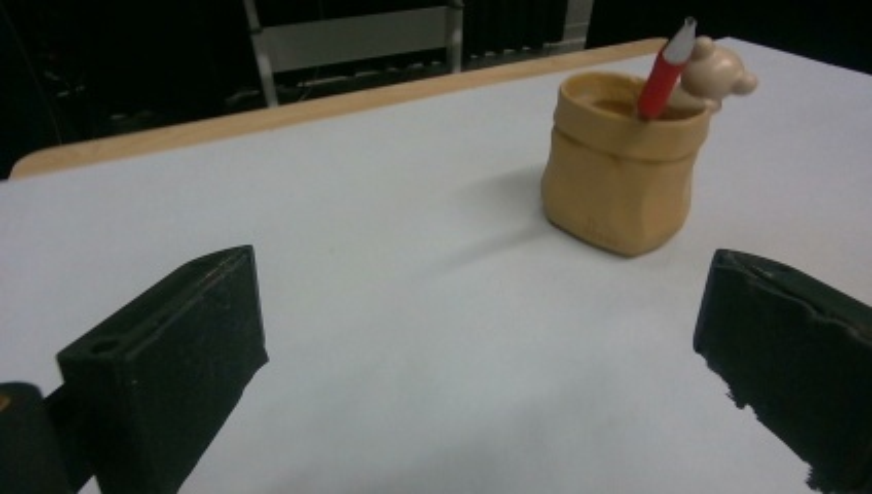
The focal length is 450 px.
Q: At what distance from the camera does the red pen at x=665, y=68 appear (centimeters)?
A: Seen from the camera, the red pen at x=665, y=68 lies at a depth of 18.9 centimeters.
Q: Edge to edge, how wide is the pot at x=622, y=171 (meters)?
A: From the image, the width of the pot at x=622, y=171 is estimated at 0.074 meters.
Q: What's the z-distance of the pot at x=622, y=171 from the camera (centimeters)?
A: The pot at x=622, y=171 has a depth from the camera of 22.2 centimeters.
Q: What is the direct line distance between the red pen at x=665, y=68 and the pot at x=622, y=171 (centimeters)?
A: Between the red pen at x=665, y=68 and the pot at x=622, y=171, the distance is 5.1 centimeters.
